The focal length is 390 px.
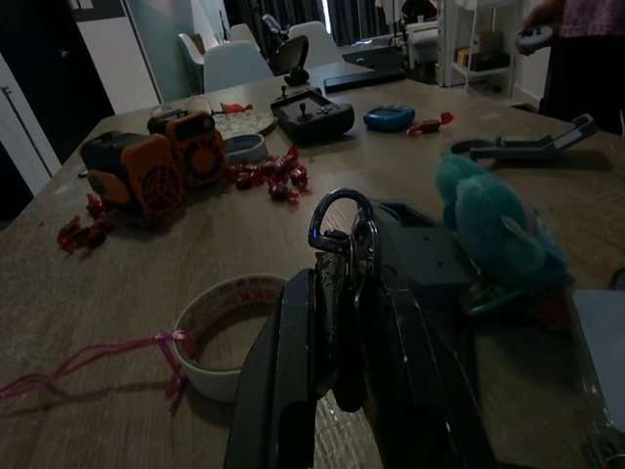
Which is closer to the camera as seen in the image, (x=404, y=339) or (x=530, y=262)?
(x=404, y=339)

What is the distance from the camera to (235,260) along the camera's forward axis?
321 millimetres

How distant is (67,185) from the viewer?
1.835 feet

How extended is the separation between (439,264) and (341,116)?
0.35m

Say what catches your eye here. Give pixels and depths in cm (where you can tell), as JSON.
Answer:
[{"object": "keys", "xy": [341, 240], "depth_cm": 9.8}, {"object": "teal plush toy", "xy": [498, 230], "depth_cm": 19.0}, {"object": "pink string", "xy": [87, 356]}]

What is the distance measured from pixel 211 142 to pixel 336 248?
1.273ft

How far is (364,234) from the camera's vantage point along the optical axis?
0.09 m

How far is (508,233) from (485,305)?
0.05m

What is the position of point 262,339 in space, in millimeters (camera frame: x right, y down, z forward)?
(-9, 19, 76)

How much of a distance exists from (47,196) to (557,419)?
0.60 meters

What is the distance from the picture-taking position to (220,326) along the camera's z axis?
0.26 m

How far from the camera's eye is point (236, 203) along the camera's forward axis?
411mm

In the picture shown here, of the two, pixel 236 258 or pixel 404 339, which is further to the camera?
pixel 236 258

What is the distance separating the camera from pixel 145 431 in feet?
0.65

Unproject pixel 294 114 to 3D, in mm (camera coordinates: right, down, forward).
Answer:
(-23, -181, 574)

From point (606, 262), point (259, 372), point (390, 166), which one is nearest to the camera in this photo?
point (259, 372)

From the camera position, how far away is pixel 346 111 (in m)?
0.52

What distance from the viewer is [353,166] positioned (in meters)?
0.44
